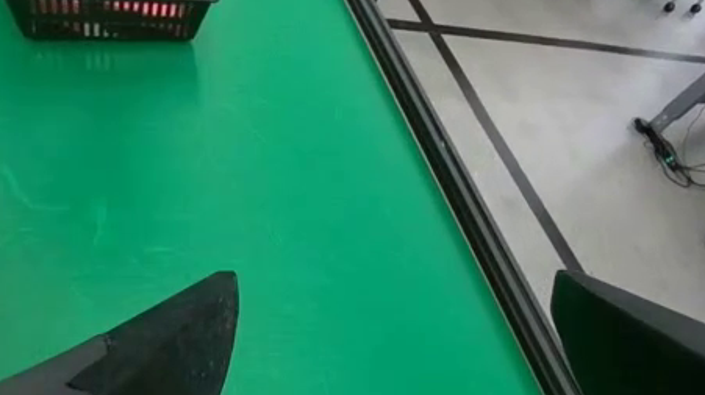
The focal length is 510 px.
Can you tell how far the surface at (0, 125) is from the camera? 328 mm
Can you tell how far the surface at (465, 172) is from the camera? 440 mm
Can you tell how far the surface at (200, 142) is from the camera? 378 mm
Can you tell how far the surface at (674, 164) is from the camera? 2351 mm
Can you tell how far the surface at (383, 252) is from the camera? 381 mm
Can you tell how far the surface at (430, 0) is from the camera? 2440 mm
